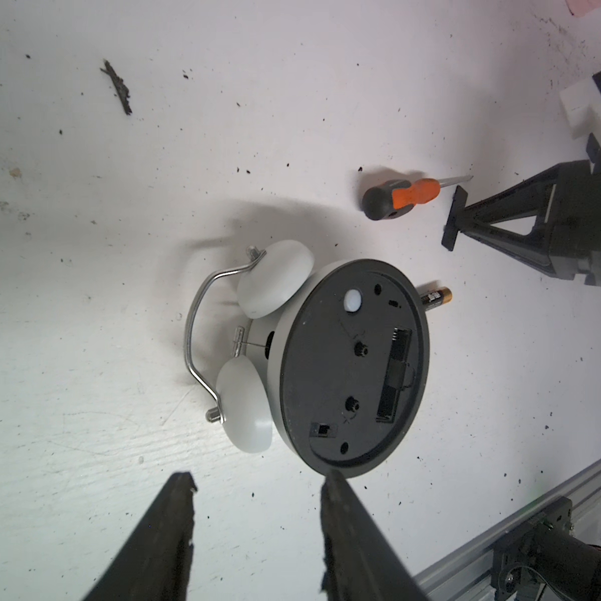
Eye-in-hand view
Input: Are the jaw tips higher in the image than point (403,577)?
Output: yes
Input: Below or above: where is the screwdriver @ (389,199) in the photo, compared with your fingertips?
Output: above
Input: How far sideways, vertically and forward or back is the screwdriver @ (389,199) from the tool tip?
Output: right by 9.2 cm; up by 3.9 cm; forward by 17.6 cm
